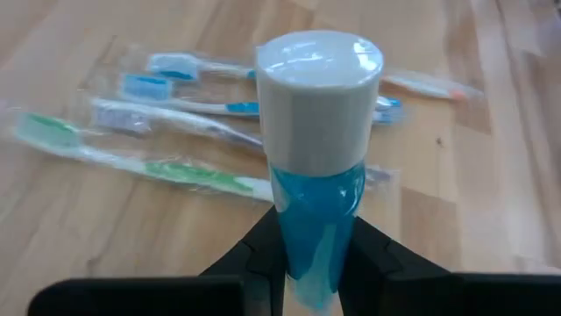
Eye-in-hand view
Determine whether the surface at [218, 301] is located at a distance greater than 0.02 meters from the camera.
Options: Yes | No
Yes
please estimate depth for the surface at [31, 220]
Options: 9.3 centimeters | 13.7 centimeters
13.7 centimeters
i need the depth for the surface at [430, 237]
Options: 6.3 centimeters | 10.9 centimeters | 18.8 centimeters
18.8 centimeters
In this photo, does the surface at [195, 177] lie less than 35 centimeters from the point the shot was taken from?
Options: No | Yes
Yes
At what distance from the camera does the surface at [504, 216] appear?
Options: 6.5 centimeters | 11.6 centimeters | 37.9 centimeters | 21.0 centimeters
21.0 centimeters
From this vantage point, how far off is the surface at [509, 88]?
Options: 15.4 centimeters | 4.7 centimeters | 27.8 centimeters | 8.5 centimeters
27.8 centimeters
